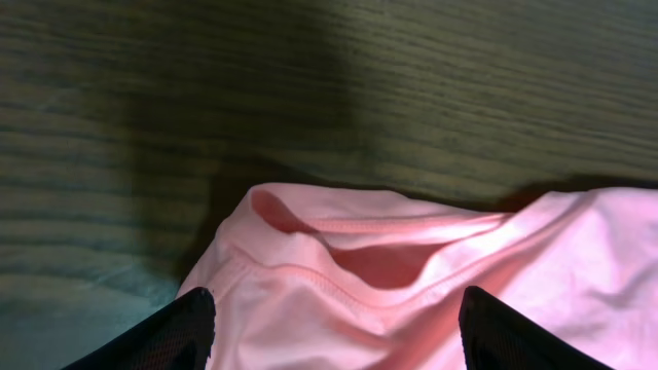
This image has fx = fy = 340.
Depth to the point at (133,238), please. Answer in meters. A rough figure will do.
0.14 meters
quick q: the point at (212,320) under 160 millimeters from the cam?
Yes
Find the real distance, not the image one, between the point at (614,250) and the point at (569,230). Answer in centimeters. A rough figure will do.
5 centimeters
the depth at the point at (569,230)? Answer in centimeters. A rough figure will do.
19 centimeters
